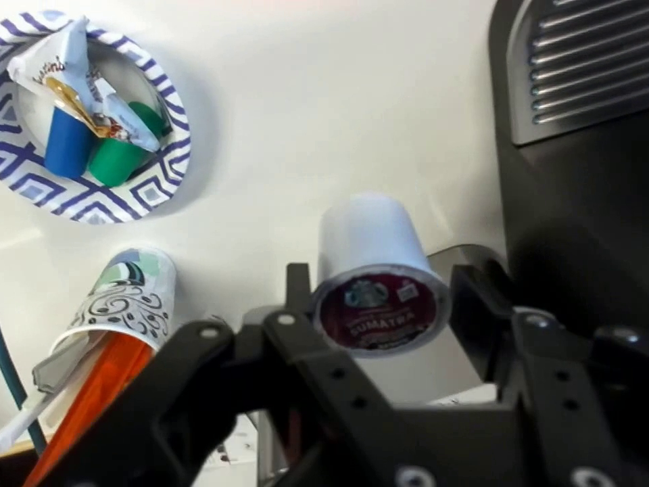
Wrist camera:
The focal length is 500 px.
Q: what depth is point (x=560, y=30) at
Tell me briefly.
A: Roughly 0.315 metres from the viewpoint.
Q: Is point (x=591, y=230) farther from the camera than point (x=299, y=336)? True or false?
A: true
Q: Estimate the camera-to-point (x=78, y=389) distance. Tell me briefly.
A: 0.357 metres.
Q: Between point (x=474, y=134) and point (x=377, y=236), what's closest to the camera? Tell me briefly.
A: Point (x=377, y=236) sits closer.
